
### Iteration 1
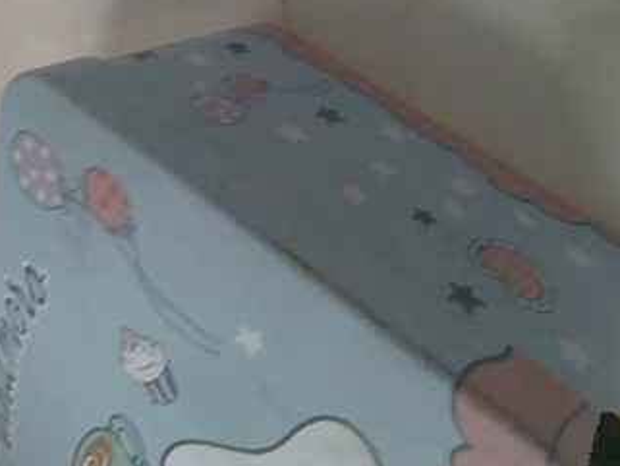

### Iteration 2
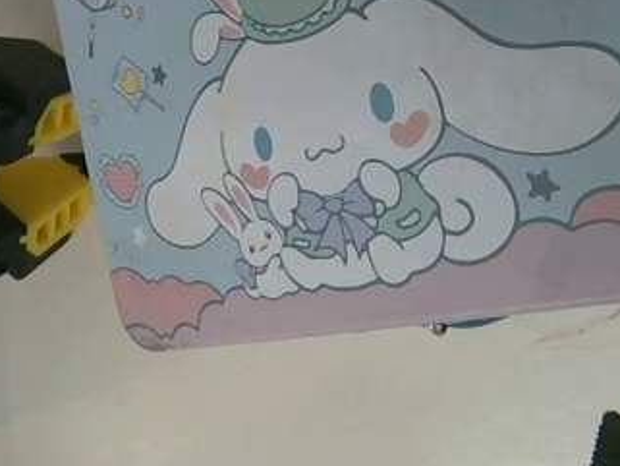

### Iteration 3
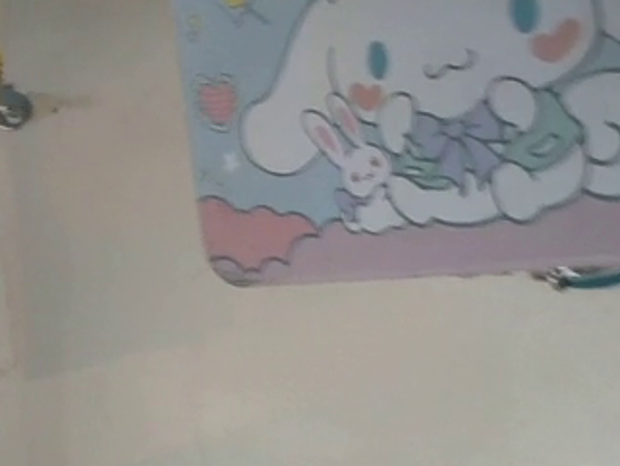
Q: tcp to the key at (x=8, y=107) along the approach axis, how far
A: Approx. 39.1 centimeters
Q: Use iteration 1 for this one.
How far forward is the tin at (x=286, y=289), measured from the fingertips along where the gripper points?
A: Approx. 3.2 centimeters
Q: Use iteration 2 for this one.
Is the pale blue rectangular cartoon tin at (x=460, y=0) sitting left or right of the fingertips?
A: Right
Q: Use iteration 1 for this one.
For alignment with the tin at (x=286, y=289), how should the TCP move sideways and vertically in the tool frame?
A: Right by 0.2 centimeters, up by 0.1 centimeters
